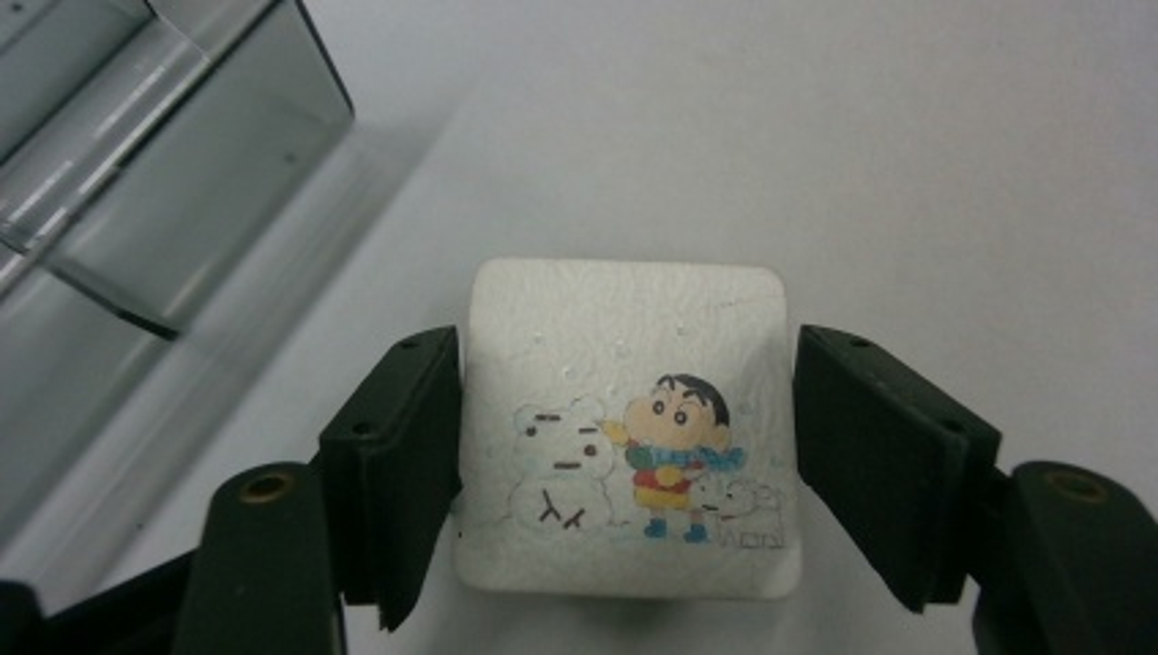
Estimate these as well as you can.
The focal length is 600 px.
> For a 1.1 inches opening, is the white square coaster narrow enough?
No.
> Depth estimate for the white square coaster, please. (Unit: inches) Just the number.
3.4
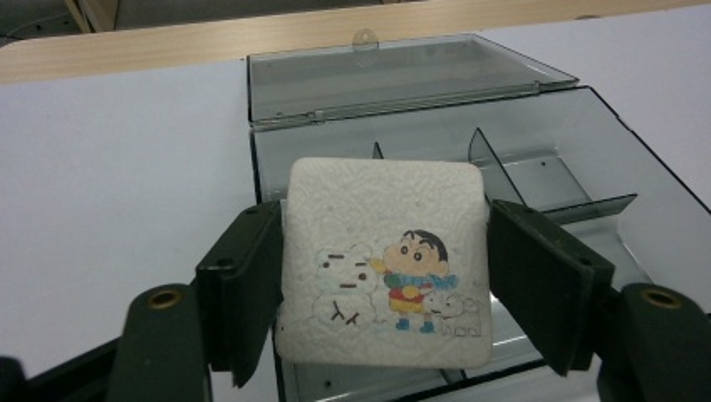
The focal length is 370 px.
> Depth estimate for the white square coaster, please. (Unit: inches) Just the number.
3.4
